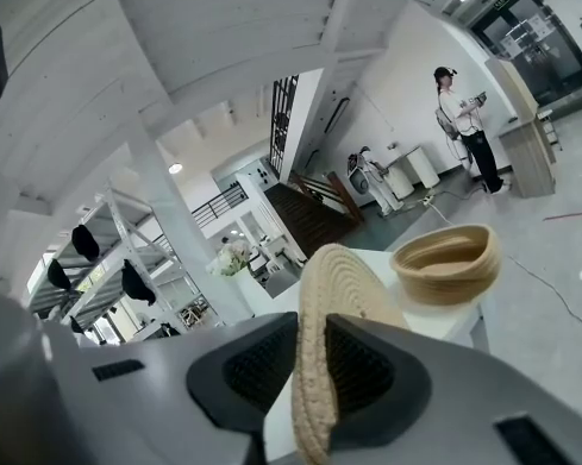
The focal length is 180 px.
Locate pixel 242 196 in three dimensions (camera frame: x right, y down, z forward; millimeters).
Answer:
(-2192, -1579, 7833)

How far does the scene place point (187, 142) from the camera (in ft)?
23.14

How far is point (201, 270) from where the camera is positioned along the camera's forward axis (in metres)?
1.35

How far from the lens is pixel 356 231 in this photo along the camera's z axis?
323.2 cm

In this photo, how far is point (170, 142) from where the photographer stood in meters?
6.36

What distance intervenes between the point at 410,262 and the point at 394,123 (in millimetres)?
3641

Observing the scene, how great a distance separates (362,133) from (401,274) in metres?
4.29

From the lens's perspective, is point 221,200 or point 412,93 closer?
point 412,93

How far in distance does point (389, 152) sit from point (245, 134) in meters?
6.66

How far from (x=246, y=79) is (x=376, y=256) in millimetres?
2200

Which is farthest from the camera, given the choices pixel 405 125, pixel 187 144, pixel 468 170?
pixel 187 144

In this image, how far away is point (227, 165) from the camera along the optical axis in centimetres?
765.3

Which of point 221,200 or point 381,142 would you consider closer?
point 381,142

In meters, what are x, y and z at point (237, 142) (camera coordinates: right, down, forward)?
(-2.502, -4.070, 7.514)

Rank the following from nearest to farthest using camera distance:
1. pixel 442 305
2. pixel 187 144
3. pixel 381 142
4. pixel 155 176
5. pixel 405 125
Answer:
1. pixel 442 305
2. pixel 155 176
3. pixel 405 125
4. pixel 381 142
5. pixel 187 144

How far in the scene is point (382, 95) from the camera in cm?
254.1

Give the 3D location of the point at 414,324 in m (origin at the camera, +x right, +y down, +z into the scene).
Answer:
(0.215, 0.167, 0.253)

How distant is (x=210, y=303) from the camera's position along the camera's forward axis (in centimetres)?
134.1

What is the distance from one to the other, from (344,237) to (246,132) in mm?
7050

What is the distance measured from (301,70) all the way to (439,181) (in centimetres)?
274.6

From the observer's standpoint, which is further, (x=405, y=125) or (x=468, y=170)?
(x=405, y=125)

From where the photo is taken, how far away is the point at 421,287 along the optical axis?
260 millimetres

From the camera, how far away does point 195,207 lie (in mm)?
7221
